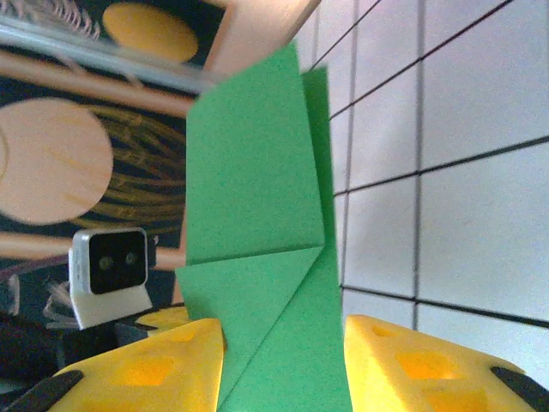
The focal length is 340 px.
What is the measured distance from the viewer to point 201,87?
0.778 m

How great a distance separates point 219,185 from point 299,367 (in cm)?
10.1

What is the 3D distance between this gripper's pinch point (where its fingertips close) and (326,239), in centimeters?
6.6

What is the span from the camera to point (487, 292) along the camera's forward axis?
20.6 centimetres

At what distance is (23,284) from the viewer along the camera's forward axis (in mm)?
631

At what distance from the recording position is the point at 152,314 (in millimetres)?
218

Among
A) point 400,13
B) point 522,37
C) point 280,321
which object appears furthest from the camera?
point 400,13

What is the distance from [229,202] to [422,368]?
0.131 m

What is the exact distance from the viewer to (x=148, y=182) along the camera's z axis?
2.426 feet

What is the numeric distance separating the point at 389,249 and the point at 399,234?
0.66 inches

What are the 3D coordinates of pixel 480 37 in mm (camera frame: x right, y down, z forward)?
(145, -121, 235)

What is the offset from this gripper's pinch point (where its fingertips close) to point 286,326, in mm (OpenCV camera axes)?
(3, 20, 65)

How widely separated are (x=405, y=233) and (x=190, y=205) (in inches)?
6.93

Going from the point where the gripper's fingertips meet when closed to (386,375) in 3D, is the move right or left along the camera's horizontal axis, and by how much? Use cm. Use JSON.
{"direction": "right", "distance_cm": 1.8}

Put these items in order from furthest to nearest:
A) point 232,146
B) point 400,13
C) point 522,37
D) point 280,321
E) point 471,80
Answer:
1. point 400,13
2. point 471,80
3. point 522,37
4. point 232,146
5. point 280,321

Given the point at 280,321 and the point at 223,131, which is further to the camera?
the point at 223,131

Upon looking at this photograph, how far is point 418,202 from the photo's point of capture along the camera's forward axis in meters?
0.268

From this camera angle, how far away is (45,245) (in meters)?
0.660

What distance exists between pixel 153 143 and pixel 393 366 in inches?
30.23

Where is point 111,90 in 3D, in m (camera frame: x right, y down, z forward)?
(-0.355, -0.259, 0.732)

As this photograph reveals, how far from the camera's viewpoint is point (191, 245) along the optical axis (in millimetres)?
197

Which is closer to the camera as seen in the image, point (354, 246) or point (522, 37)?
point (522, 37)

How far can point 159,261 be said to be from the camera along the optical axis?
0.727 metres

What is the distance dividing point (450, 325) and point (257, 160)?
0.172m

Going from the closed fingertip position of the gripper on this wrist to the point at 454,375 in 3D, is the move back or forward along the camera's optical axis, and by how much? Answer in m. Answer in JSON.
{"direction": "back", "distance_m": 0.030}

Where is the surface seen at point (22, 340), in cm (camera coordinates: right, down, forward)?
(-17.8, 9.3, 23.8)

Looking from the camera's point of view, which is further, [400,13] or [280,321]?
[400,13]
